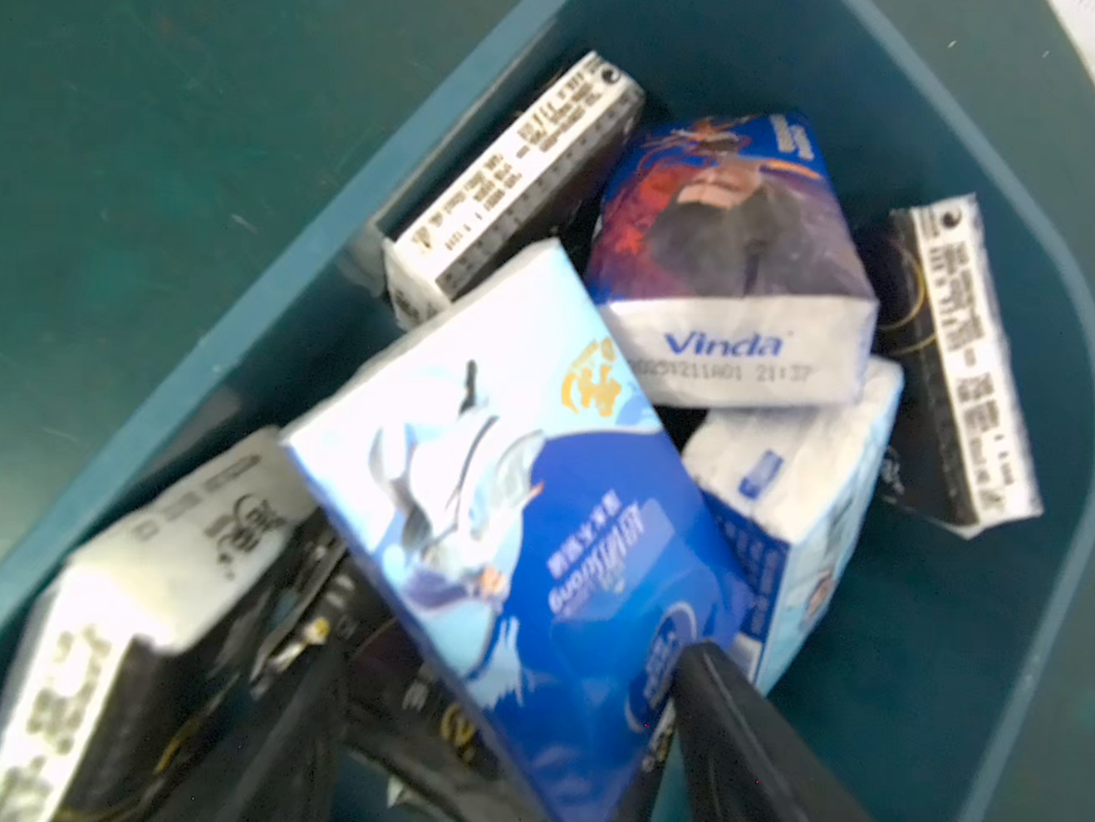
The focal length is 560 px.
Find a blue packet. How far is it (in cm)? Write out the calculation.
Location: (489, 461)
Edges: (410, 334), (666, 700)
Size in pixels = sqrt((666 - 410)^2 + (700 - 334)^2) = 447 px
Real size ≈ 7.1 cm
Distance from the camera = focal length * real size / size in pixels = 560 * 7.1 / 447 = 8.9 cm
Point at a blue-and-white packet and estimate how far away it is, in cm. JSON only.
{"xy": [783, 468], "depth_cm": 10.4}
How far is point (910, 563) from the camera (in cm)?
15.0
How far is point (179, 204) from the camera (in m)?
0.15
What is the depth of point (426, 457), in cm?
8.0
